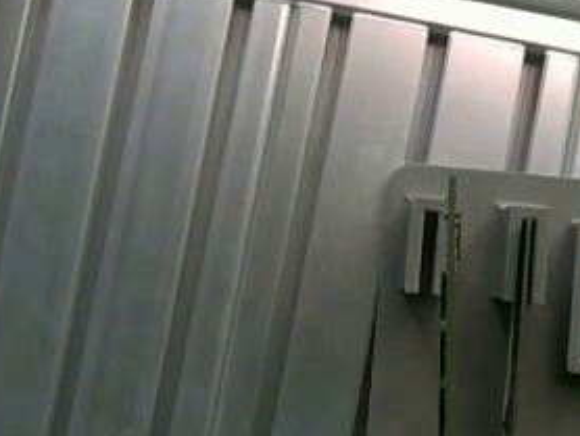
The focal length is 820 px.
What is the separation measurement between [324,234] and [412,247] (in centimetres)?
4.1

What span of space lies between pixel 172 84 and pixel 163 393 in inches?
4.83

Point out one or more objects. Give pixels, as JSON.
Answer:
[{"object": "ram", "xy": [451, 347]}]

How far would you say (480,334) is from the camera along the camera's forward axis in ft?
1.032

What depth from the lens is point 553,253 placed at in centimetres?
31.1

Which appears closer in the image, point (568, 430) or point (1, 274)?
point (568, 430)

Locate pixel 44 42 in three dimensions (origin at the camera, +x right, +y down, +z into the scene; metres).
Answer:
(-0.096, -0.070, 0.344)

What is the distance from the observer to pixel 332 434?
0.325 meters

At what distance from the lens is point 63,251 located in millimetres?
339

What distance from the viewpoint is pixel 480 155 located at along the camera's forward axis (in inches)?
12.77

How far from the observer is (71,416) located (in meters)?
0.336

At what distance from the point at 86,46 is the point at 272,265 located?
0.377 ft

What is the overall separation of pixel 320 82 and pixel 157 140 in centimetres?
6.9

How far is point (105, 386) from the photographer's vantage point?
335 millimetres

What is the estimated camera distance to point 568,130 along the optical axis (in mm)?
322

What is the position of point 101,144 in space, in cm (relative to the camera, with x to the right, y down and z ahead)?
(-7.4, -2.9, 33.9)

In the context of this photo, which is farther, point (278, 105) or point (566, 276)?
point (278, 105)

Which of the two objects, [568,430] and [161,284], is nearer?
[568,430]
